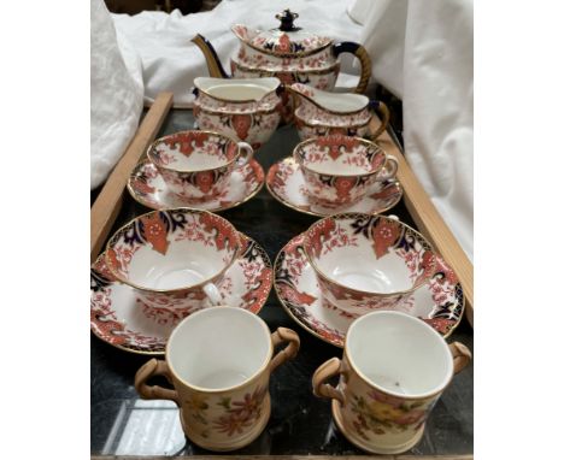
Prompt: Estimate which is larger: the teapot or the teapot lid.
Response: The teapot

Prompt: Determine whether the floral painted mug at (219, 375) is wider than 5 cm. Return a boolean.
Response: True

Prompt: Please tell me the depth of the wooden slat at (430, 222) as seen from the camera.
Response: Approximately 62.6 cm

Prompt: What's the physical length of the saucer at (336, 320)?
Response: Approximately 14.8 cm

Prompt: I'm curious how wide the wooden slat at (430, 222) is.
Response: Approximately 2.2 cm

